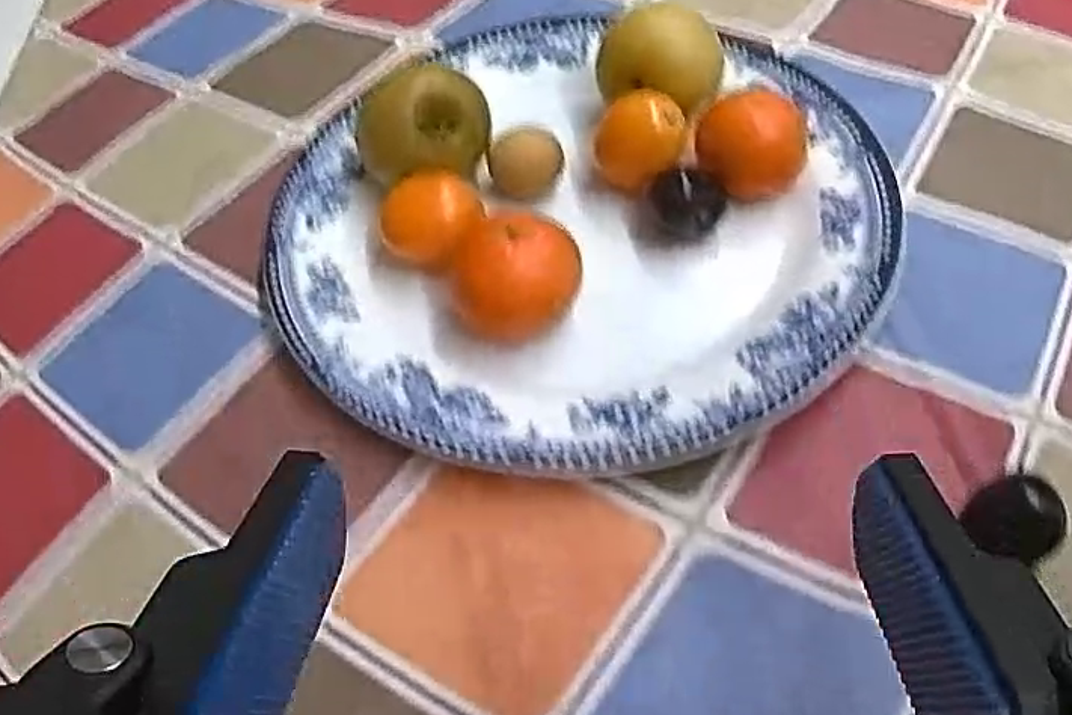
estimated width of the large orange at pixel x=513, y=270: 39 mm
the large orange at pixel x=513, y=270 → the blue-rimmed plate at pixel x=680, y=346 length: 56 mm
